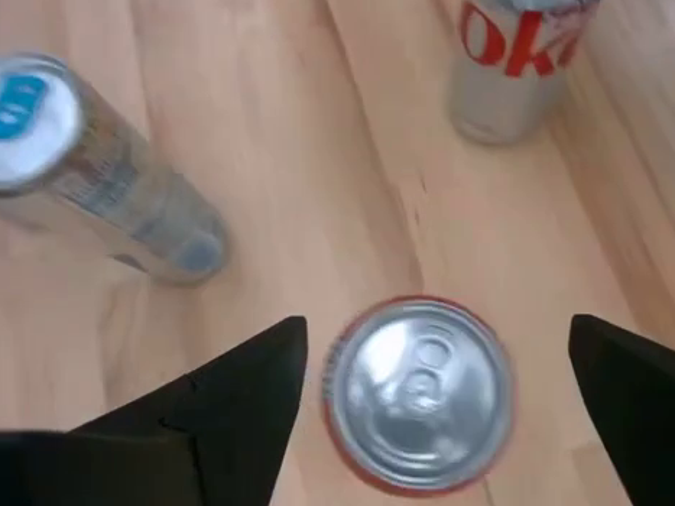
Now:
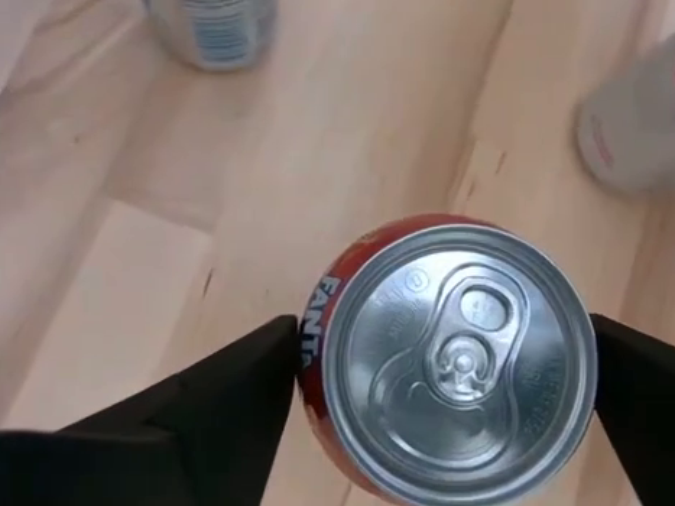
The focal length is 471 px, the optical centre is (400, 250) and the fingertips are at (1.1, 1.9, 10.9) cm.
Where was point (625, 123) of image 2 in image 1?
[474, 102]
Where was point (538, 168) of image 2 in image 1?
[451, 168]
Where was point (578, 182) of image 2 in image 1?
[486, 155]
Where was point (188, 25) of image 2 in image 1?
[176, 263]
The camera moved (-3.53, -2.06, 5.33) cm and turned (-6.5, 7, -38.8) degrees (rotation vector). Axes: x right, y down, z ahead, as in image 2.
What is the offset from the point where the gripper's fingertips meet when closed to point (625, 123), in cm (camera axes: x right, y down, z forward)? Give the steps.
In image 1: (474, 102)
Lens distortion: small
With the camera's turn undone = (474, 102) rotated by (6.5, -7, 38.8) degrees = (516, 112)
Parallax in x = 516 - 625 = -109 px
Pixels from centre = 516 - 400 = 116 px
Depth = (focal length × move right - pixels from centre × move ahead) / parallax = (471 × (-3.53) - 116 × 5.33) / (-109) = (-1662.63 - 618.28) / (-109) = -2280.91 / (-109) = 20.9 cm
Right of the camera = (x - centre x) × depth / focal length = (625 - 400) × 20.9 / 471 = 10.0 cm
Down from the camera = (y - centre y) × depth / focal length = (123 - 250) × 20.9 / 471 = -5.6 cm
From the fingertips = (right, down, depth) - fingertips = (10.0, -5.6, 20.9) - (1.1, 1.9, 10.9) = (8.9, -7.5, 10.0) cm
Between the fingers? no
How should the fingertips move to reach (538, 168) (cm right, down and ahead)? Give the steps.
In image 1: (451, 168)
Lens distortion: small
With the camera's turn undone = (451, 168) rotated by (6.5, -7, 38.8) degrees = (456, 149)
Parallax in x = 456 - 538 = -82 px
Pixels from centre = 456 - 400 = 56 px
Depth = (focal length × move right - pixels from centre × move ahead) / parallax = (471 × (-3.53) - 56 × 5.33) / (-82) = (-1662.63 - 298.48) / (-82) = -1961.11 / (-82) = 23.9 cm
Right of the camera = (x - centre x) × depth / focal length = (538 - 400) × 23.9 / 471 = 7.0 cm
Down from the camera = (y - centre y) × depth / focal length = (168 - 250) × 23.9 / 471 = -4.2 cm
From the fingertips = (right, down, depth) - fingertips = (7.0, -4.2, 23.9) - (1.1, 1.9, 10.9) = (5.9, -6.1, 13.0) cm
Between the fingers? no
